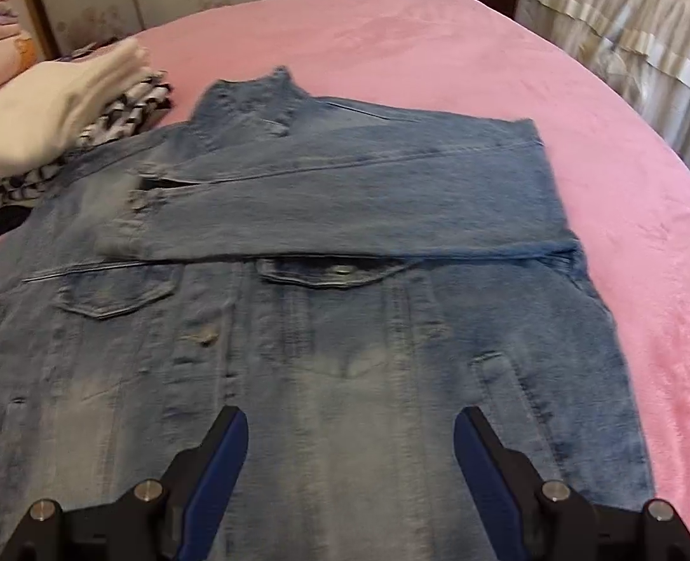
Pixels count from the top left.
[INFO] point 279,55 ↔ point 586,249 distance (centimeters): 62.2
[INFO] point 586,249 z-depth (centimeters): 27.6
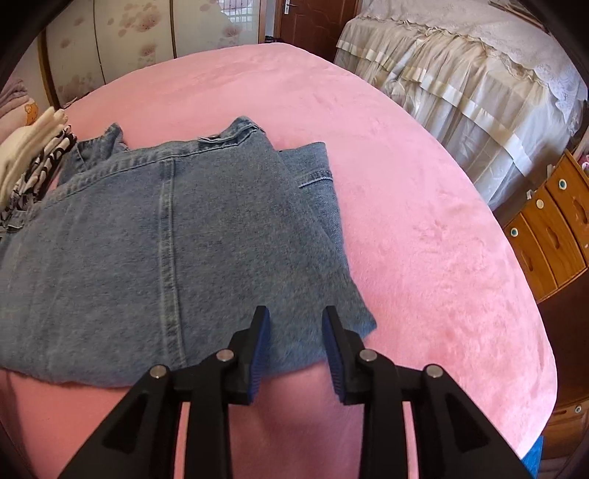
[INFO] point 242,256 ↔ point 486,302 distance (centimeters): 22.8
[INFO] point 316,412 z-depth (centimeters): 11.6
